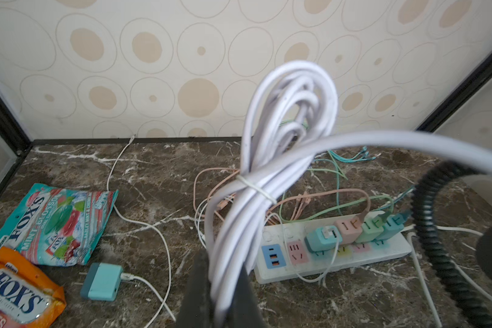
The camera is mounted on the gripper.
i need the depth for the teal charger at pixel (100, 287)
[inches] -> 11.4
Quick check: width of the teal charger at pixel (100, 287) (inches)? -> 1.9
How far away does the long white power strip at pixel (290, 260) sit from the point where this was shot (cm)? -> 33.8
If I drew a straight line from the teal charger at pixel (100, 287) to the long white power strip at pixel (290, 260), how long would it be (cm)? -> 29.3
